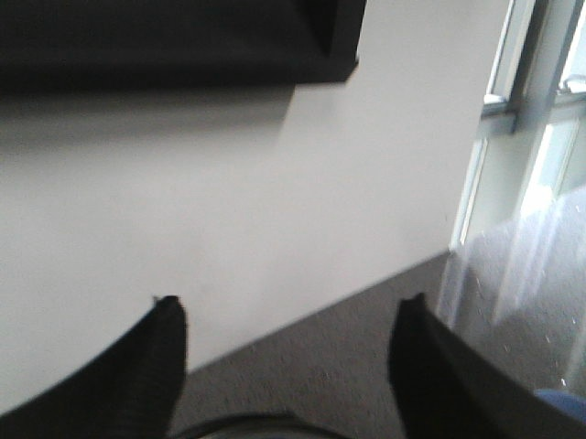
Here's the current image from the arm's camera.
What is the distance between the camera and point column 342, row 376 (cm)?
around 50.9 centimeters
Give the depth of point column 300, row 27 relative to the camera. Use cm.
around 36.3 centimeters
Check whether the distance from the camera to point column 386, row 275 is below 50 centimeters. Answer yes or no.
no
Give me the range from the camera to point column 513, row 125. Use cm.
around 157.4 centimeters
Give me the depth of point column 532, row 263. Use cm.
around 77.7 centimeters
